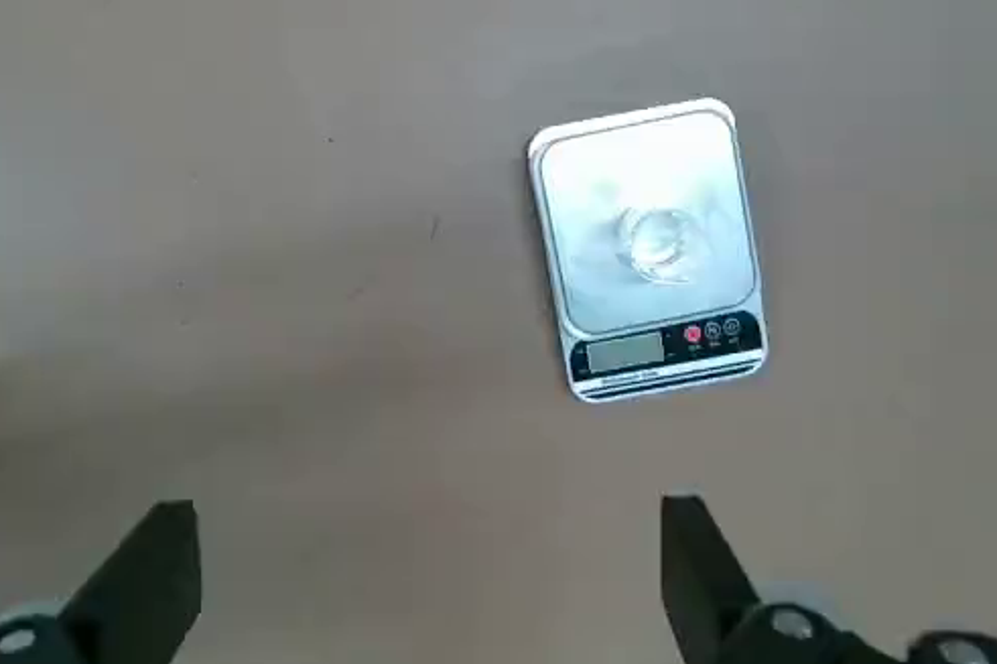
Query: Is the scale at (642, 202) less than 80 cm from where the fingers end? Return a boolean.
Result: True
